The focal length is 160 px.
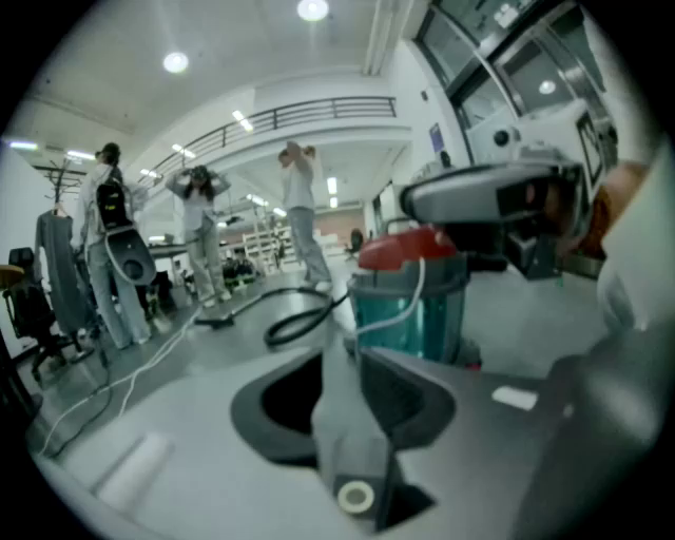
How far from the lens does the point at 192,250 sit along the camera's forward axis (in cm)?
127.4

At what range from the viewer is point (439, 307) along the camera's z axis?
0.26 metres

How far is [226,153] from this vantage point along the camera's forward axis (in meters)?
2.19

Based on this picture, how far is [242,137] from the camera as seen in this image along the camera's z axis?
220.4 cm
